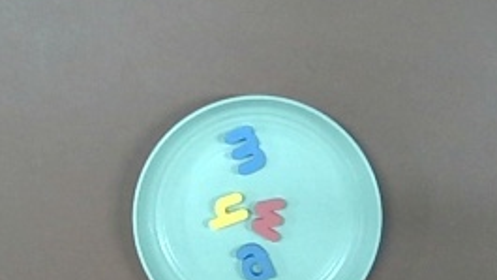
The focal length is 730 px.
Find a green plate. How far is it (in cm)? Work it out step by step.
Location: (267, 271)
Edge pixels: (134, 217), (381, 217)
Apparent size = 381 - 134 = 247 px
Physical size: about 20.0 cm
Distance from the camera = focal length * physical size / apparent size = 730 * 20.0 / 247 = 59.1 cm
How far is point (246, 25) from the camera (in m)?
0.59
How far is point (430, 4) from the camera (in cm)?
58.2
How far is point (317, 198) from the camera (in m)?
0.60
